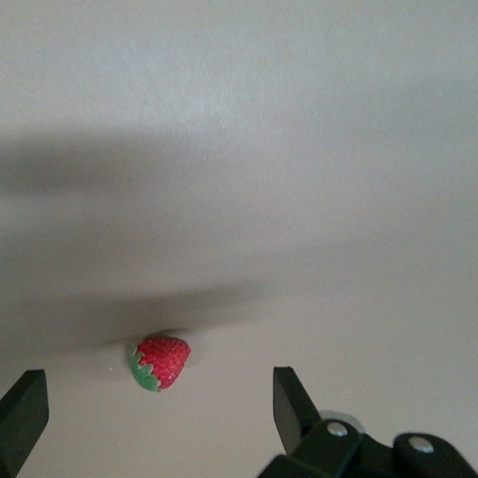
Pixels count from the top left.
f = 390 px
Is the breadth of the strawberry near <156, 362> smaller than 15 millimetres? True or false?
=> false
